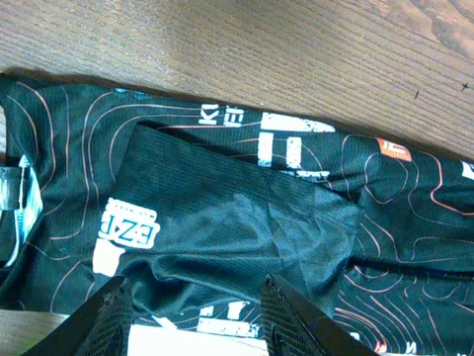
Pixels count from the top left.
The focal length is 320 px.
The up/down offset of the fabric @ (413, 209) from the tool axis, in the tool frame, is 59 mm down.
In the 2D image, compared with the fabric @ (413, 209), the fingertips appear lower.
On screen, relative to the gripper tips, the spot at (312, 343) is lower.
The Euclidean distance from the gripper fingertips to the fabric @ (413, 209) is 230 mm.
